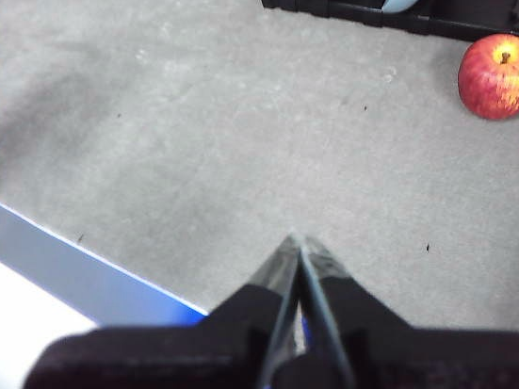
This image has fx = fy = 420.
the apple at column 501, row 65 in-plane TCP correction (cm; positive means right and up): [17.6, 1.7]
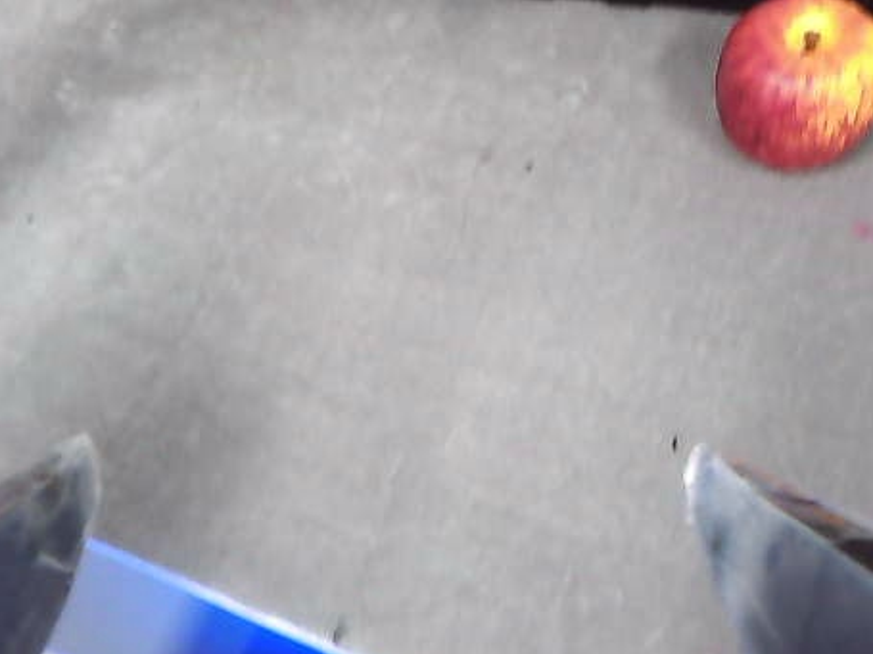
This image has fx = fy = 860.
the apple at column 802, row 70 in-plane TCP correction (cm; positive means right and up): [16.9, 3.2]
